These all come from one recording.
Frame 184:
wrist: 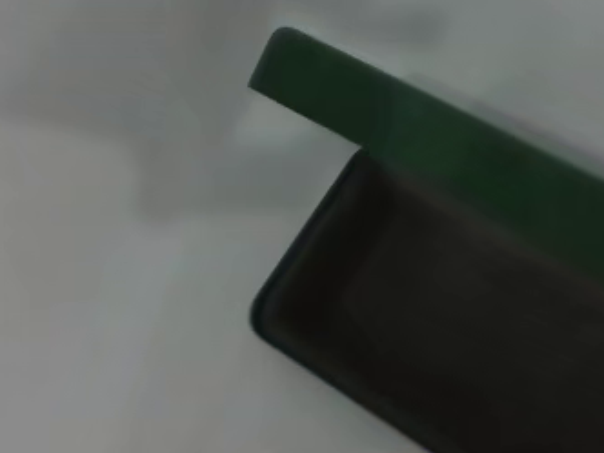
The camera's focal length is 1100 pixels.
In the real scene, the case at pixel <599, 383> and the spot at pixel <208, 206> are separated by 123 mm, point to point.
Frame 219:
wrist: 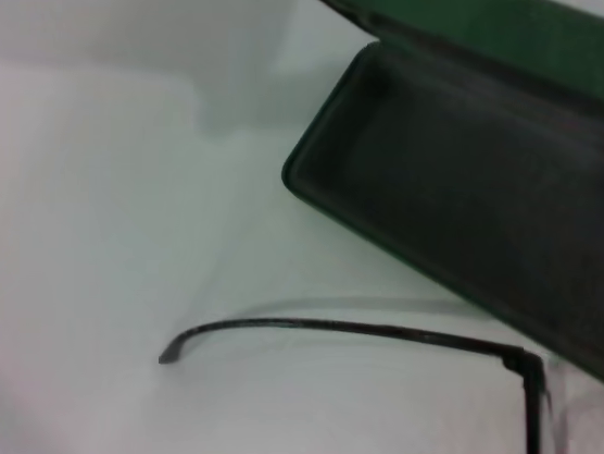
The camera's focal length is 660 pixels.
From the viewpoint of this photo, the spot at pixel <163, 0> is 289 mm away.
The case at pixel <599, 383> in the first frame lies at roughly 258 mm from the camera.
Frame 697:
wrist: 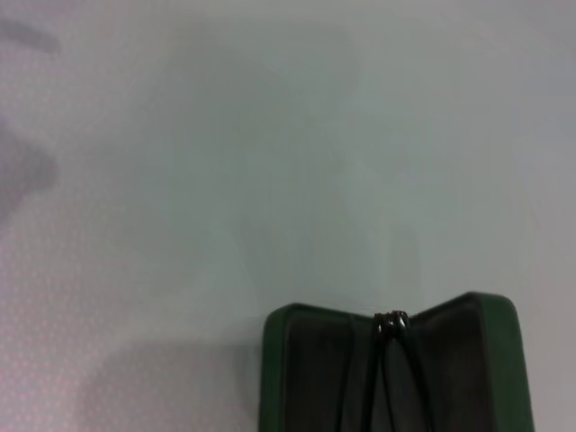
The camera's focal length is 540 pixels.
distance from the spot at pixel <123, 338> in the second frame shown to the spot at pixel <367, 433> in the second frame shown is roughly 100 mm
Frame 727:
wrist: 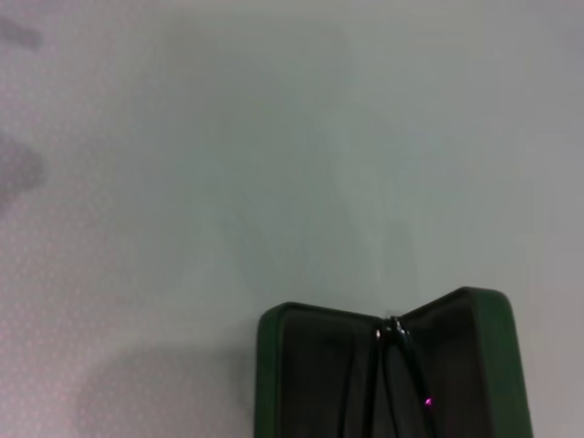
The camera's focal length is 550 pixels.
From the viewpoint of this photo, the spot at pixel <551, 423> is 313 mm away.
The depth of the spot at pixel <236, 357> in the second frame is 232 mm.
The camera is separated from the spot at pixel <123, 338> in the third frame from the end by 250 mm.
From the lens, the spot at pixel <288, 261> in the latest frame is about 235 mm away.
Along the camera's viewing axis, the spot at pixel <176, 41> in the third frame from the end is 279 mm out.
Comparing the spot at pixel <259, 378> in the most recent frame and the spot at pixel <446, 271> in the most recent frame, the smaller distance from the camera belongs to the spot at pixel <259, 378> in the most recent frame.
